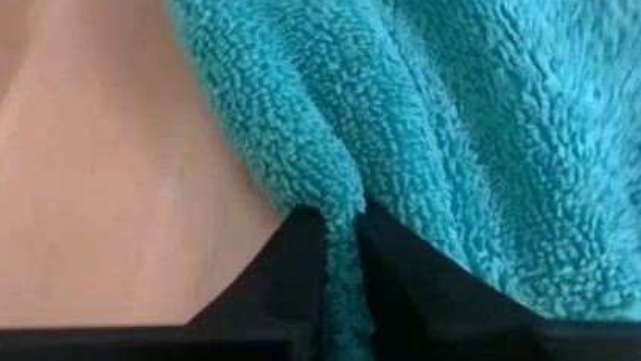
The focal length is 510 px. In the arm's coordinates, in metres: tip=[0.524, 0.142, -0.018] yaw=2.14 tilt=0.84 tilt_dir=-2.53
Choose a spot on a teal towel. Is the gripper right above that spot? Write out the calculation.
Teal towel: at (321, 171)
Spot straight below the gripper: (337, 221)
Gap right in the image ≈ -0.004 m
Gap up in the image ≈ 0.007 m
Image right, in the arm's axes = (cos(yaw), sin(yaw)) = (cos(2.14), sin(2.14)) = (-0.539, 0.842)
Image up, in the arm's axes = (-sin(yaw), cos(yaw)) = (-0.842, -0.539)
Move = gap right · image right + gap up · image up = -0.004 · (-0.539, 0.842) + 0.007 · (-0.842, -0.539) = (-0.004, -0.007) m
Target = tip + move = (0.524, 0.142) + (-0.004, -0.007) = (0.520, 0.135) m
Distance to move = √((-0.004)² + (-0.007)²) = 0.008 m
Lined up (within 0.02 m)? 0.008 < 0.02, so yes
